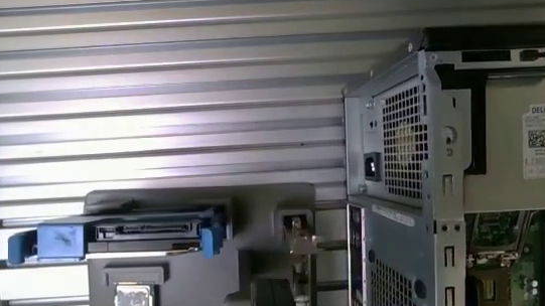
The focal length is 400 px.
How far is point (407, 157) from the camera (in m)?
0.269
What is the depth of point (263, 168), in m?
0.379
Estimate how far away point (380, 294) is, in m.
0.296
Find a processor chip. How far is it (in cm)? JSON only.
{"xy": [133, 298], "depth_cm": 36.4}
